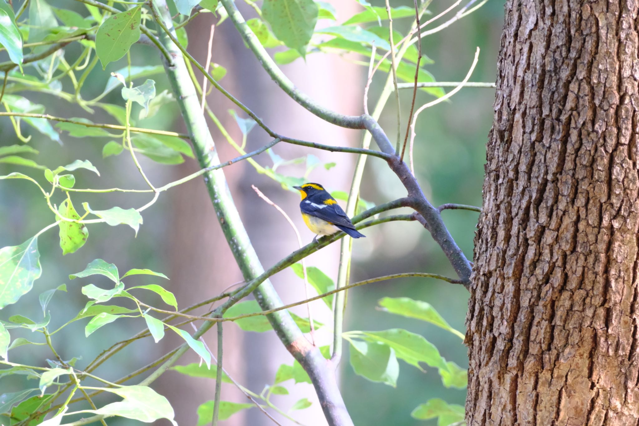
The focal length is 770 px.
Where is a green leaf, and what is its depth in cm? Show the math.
Location: (417, 311)
Opposite edges: (381, 299), (463, 335)
Apparent span = sqrt((463 - 381)**2 + (335 - 299)**2) = 90 px
True span ~ 13.0 cm
Depth = focal length * true span / apparent span = 770 * 13.0 / 90 = 111.2 cm
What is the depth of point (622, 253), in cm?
84.7
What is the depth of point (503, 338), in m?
0.891
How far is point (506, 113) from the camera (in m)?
0.898
